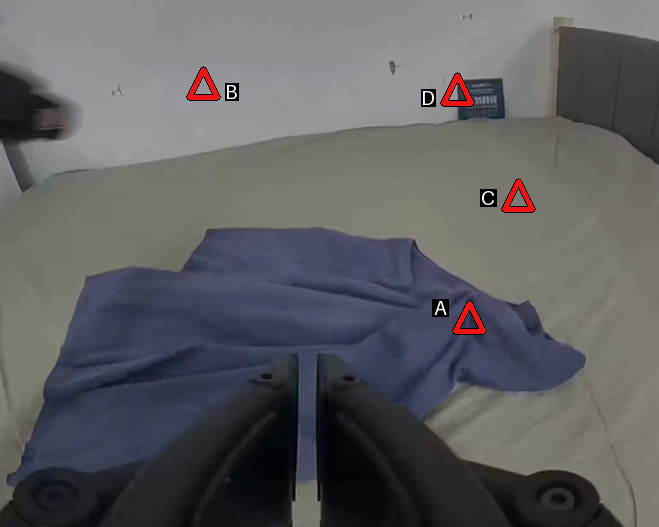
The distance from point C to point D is 0.632m.
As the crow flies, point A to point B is 1.074m.
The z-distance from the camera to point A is 0.356m.
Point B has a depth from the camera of 0.993m.
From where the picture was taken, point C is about 0.585m away.
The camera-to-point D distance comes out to 1.020m.
